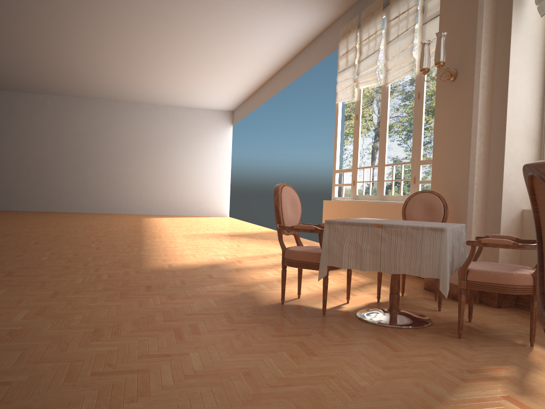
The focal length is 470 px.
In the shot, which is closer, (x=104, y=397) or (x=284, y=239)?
(x=104, y=397)

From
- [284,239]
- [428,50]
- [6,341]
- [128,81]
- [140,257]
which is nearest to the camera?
[6,341]

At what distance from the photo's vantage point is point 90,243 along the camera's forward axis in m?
7.22

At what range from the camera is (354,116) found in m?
7.26

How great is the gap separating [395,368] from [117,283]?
272 centimetres

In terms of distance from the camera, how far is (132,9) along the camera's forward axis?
8265 mm

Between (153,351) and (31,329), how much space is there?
0.83m

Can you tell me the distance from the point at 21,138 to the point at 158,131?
4521 millimetres

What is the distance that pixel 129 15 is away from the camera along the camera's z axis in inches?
337

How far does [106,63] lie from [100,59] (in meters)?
0.31

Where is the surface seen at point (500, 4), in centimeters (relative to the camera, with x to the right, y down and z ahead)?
(185, -168, 385)

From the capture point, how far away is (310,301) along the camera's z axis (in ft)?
12.3

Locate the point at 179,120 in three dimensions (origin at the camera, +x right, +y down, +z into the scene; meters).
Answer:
(-3.41, -3.29, 17.33)

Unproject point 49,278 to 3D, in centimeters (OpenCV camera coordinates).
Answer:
(-202, 61, 427)

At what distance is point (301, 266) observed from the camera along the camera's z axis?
3406mm

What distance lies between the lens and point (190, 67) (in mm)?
11952

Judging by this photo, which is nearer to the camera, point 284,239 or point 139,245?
point 139,245

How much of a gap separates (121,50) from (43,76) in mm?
4193

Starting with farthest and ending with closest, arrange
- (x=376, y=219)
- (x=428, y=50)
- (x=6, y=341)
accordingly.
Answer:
1. (x=428, y=50)
2. (x=376, y=219)
3. (x=6, y=341)

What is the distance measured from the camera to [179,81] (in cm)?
1348

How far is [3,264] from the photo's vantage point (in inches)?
194

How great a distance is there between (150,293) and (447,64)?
3268 mm

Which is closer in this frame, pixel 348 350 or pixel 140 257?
pixel 348 350
